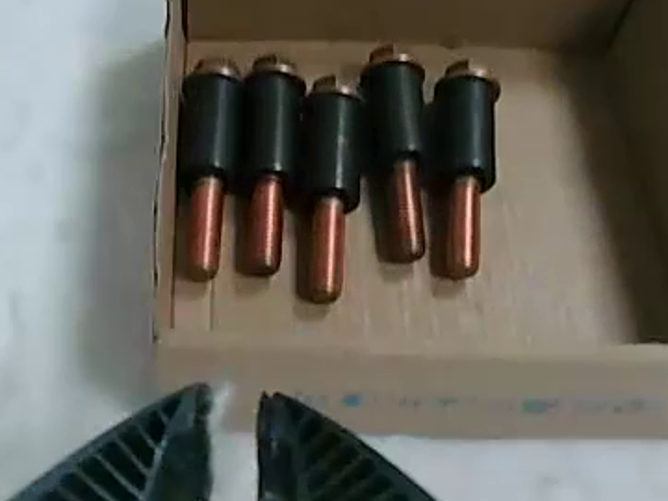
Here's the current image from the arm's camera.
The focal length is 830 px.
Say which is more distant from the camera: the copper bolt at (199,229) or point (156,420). Out of the copper bolt at (199,229) and point (156,420), the one further from the camera is the copper bolt at (199,229).
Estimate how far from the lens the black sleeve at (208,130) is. From where the picture was taken, the black sleeve at (208,130) is about 25.0 cm away.
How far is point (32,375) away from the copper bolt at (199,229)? The segment joining point (32,375) and the copper bolt at (199,229) has a length of 6.2 cm.
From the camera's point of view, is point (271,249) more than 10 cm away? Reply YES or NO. YES
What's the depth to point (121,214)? The camera sees point (121,214) at a depth of 25.4 cm.
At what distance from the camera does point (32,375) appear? The distance between the camera and point (32,375) comes out to 22.2 cm.
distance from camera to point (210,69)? By my estimate, point (210,69) is 26.2 cm from the camera.
